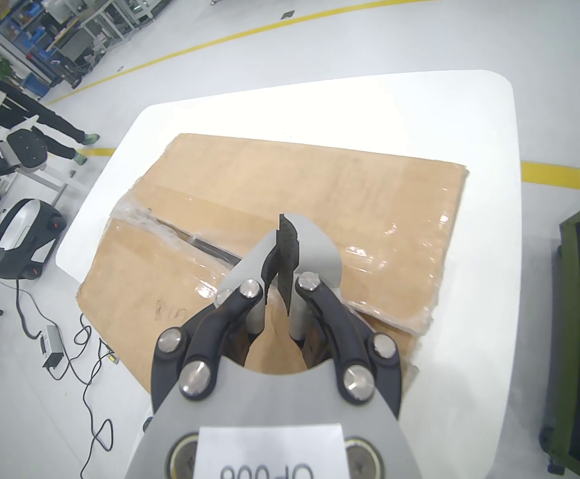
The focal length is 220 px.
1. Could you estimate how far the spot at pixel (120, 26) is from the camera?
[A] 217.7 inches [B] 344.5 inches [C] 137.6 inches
[C]
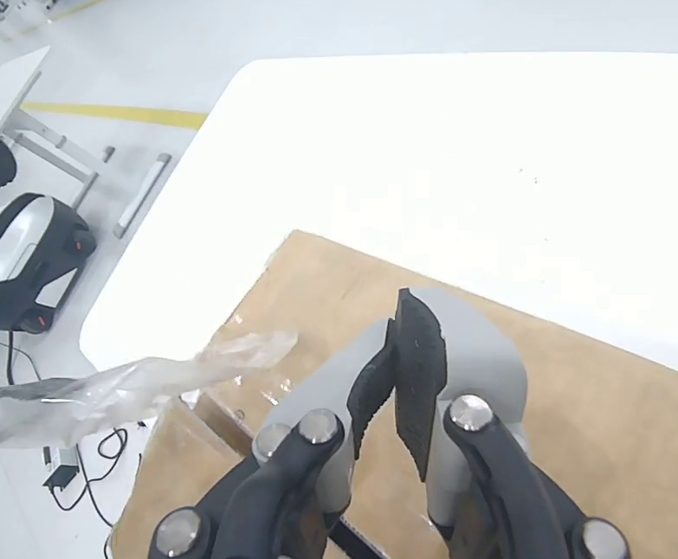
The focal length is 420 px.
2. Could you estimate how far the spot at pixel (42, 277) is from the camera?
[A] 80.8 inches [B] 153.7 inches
[A]
